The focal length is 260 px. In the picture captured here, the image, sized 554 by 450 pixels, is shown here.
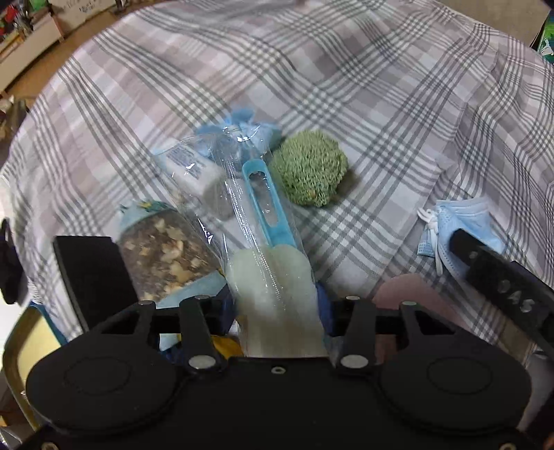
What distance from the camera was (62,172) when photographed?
22.8 cm

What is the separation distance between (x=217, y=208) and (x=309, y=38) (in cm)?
24.1

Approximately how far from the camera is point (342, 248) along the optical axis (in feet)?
0.666

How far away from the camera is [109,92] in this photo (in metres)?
0.258

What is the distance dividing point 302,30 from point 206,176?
0.799ft

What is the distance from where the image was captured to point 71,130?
0.246 meters

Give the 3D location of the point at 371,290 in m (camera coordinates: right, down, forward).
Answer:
(0.072, 0.051, 0.189)

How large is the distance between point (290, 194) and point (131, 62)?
303 millimetres

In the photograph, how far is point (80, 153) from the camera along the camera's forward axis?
0.764ft

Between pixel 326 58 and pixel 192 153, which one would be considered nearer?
pixel 192 153

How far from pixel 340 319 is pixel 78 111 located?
40.1 cm

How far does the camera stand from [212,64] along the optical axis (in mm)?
253

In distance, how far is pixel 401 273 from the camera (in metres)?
0.193

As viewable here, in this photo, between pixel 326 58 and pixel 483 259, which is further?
pixel 326 58

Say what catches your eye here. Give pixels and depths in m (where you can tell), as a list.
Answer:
- yellow-rimmed tin (21, 350)
- small white packet (194, 170): 0.180 m
- green knitted ball (309, 177): 0.188 m
- plaid bedspread (346, 80): 0.274 m
- black block (92, 270): 0.162 m
- blue-handled sponge brush (268, 222)

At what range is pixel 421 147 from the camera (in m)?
0.236

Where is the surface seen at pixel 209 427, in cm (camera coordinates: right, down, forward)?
(-1.4, 4.1, 3.9)
